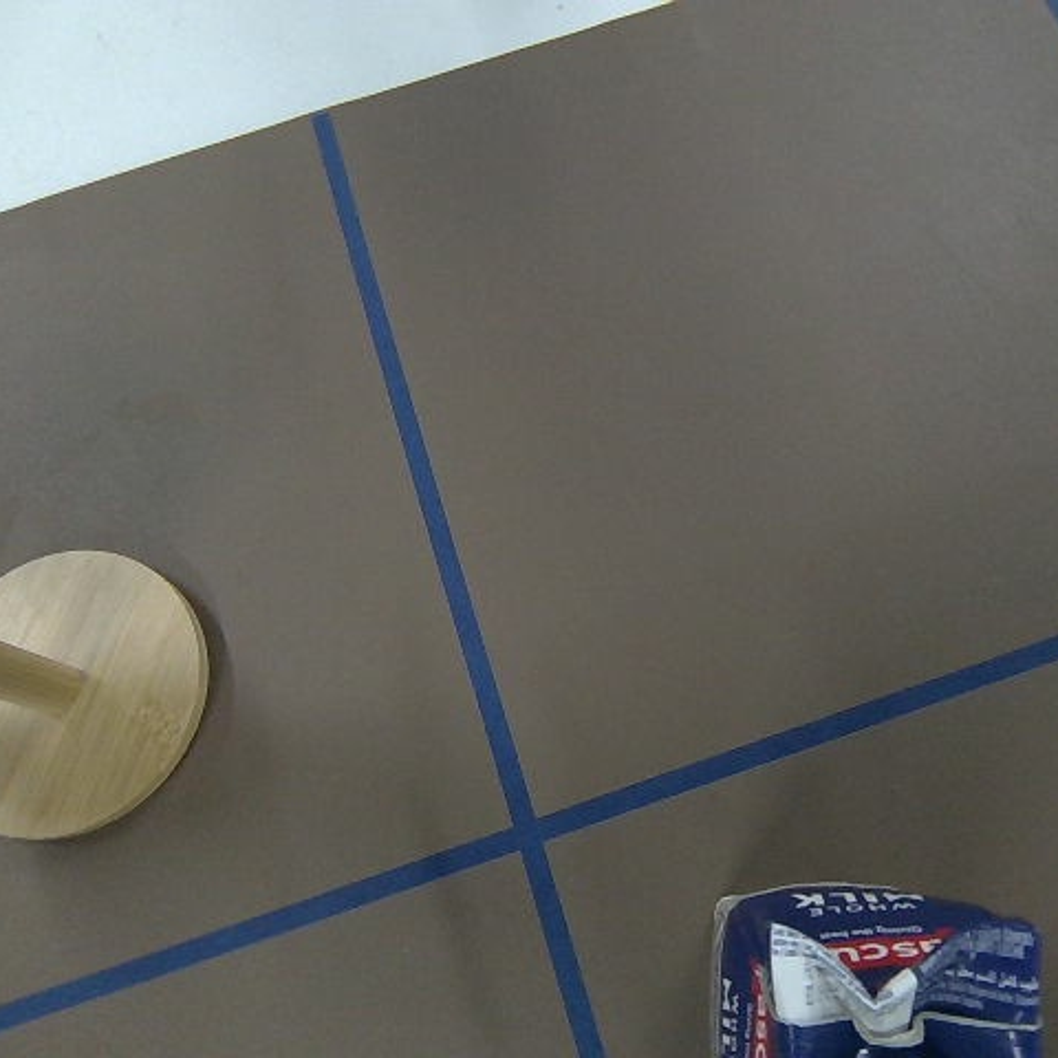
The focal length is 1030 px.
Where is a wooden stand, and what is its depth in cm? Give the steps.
Location: (69, 677)
Opposite edges: (63, 554), (63, 836)
Apparent size = 836 - 554 = 282 px
Real size: about 12.6 cm
Depth = focal length * real size / apparent size = 1030 * 12.6 / 282 = 46.0 cm
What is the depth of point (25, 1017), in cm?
42.2
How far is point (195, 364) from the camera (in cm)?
51.7
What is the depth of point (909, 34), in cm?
55.7
